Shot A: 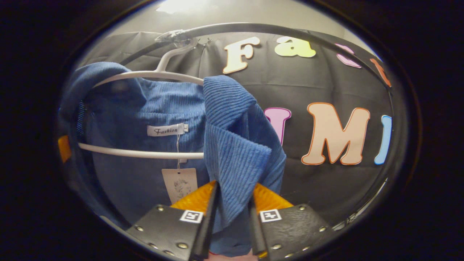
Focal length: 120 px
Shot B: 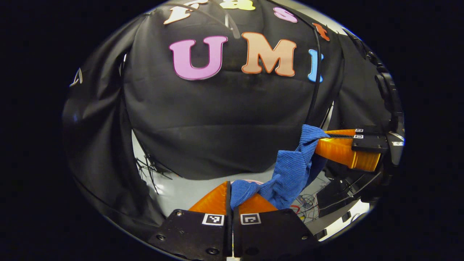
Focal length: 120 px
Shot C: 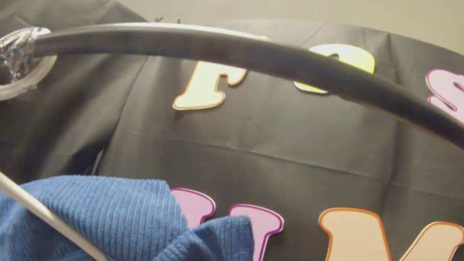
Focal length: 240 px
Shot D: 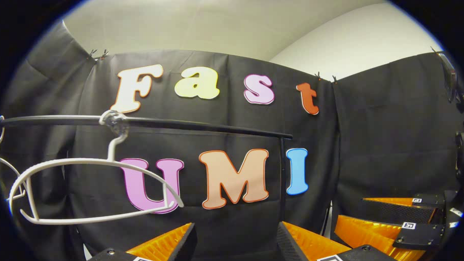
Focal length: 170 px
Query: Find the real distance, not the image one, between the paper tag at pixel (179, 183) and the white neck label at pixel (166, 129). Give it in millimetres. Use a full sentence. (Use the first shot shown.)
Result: Going straight from the paper tag at pixel (179, 183) to the white neck label at pixel (166, 129) covers 85 millimeters.
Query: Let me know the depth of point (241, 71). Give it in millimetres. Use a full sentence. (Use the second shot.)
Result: The distance between the lens and point (241, 71) is 502 millimeters.
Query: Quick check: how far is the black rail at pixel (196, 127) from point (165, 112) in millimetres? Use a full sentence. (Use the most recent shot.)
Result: Point (165, 112) lies at a distance from the black rail at pixel (196, 127) of about 491 millimeters.
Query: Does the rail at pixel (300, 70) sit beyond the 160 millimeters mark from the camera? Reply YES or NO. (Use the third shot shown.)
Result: NO
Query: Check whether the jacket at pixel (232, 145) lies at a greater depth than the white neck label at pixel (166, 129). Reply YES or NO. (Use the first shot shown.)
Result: NO
